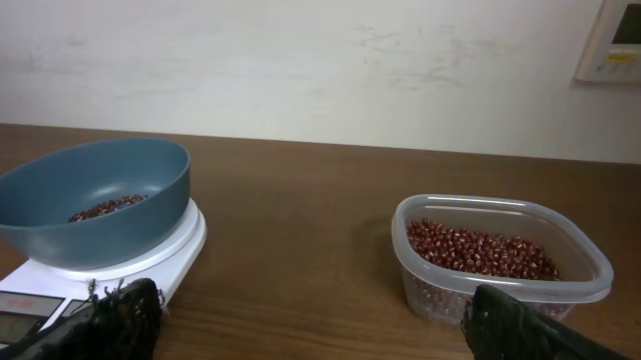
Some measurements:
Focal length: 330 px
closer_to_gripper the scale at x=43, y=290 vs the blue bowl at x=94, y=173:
the scale
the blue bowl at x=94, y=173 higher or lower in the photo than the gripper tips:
higher
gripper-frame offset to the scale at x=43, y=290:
left 24.1 cm, down 13.5 cm and forward 14.3 cm
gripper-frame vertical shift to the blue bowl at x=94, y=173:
down 7.4 cm
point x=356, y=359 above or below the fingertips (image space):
below
